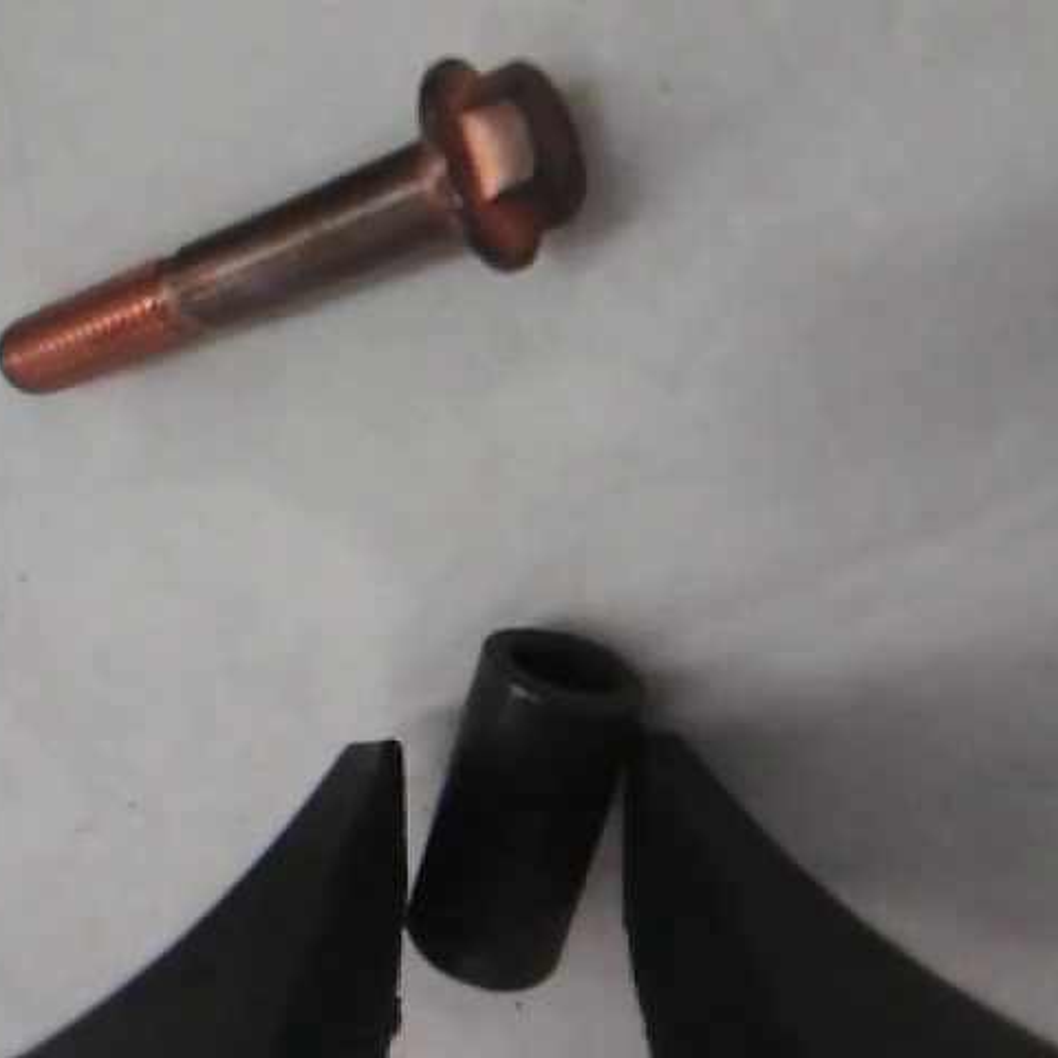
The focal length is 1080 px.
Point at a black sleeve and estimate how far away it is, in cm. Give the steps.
Location: (521, 838)
Edges: (472, 983), (579, 638)
Span in pixels = √((579 − 472)² + (983 − 638)²) = 361 px
Physical span ≈ 3.7 cm
Depth = focal length × physical span ÷ span in pixels = 1080 × 3.7 ÷ 361 = 11.1 cm
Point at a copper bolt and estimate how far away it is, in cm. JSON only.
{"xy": [303, 221], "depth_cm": 10.9}
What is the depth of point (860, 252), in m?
0.11
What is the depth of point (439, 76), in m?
0.10
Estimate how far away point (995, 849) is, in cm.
11.0
